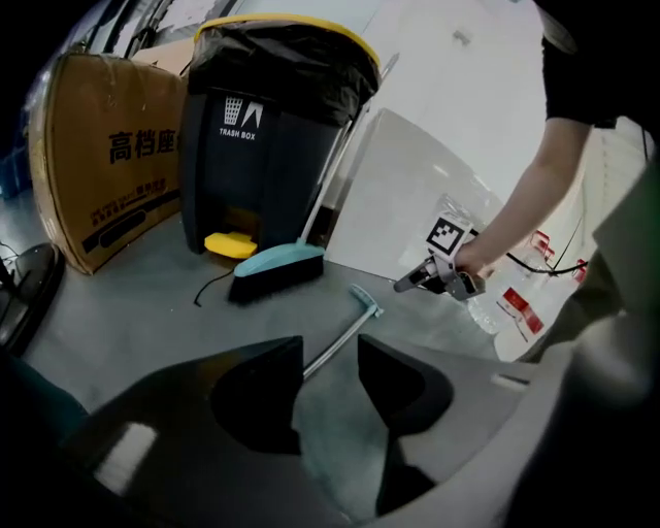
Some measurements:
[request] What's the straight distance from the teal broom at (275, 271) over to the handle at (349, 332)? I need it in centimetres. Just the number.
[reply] 20.9
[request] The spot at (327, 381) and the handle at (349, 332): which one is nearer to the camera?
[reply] spot at (327, 381)
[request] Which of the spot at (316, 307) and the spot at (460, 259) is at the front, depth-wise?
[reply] spot at (460, 259)
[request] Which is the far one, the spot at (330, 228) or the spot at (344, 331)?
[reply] spot at (330, 228)
